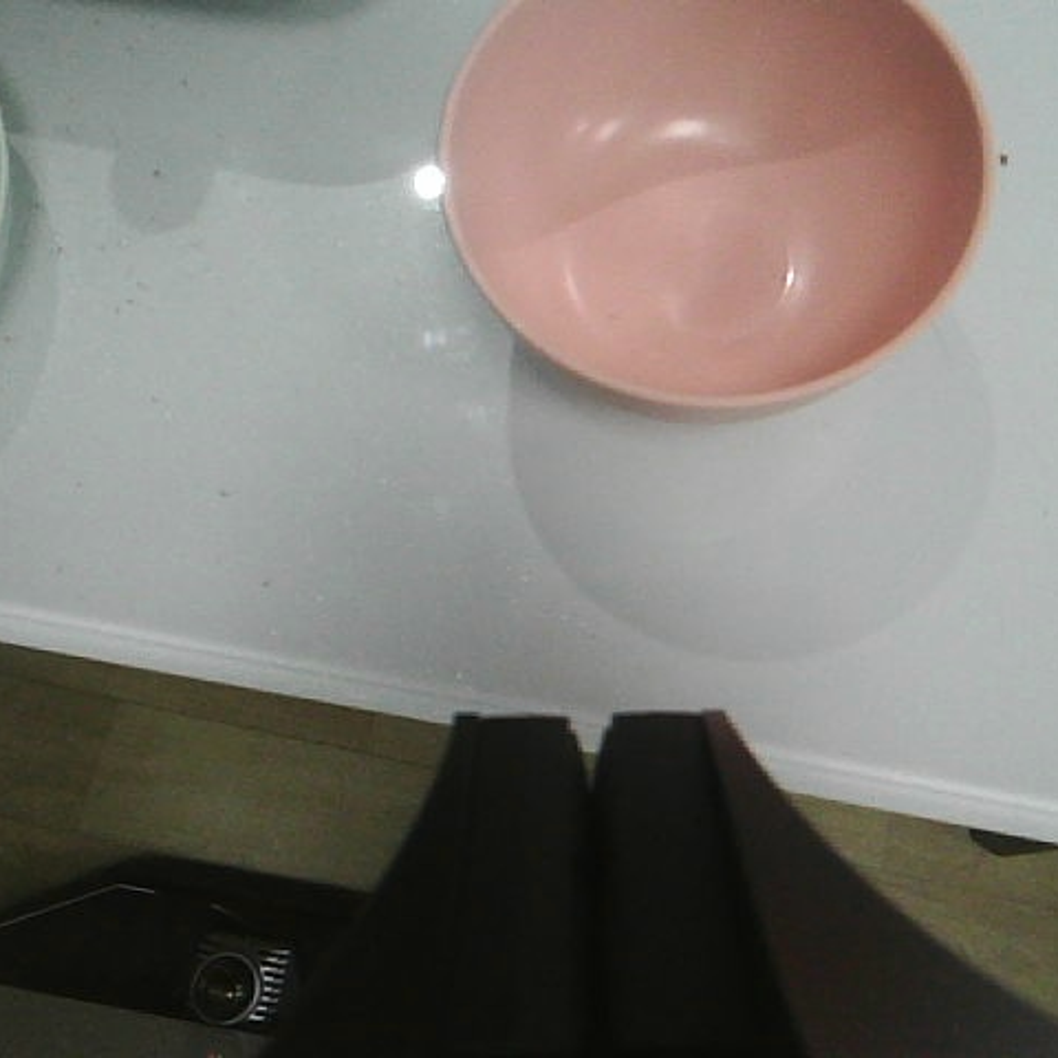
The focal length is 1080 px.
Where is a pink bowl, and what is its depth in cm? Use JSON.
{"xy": [713, 199], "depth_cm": 32.1}
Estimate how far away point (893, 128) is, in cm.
29.1
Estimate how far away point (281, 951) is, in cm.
87.7
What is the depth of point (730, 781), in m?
0.094
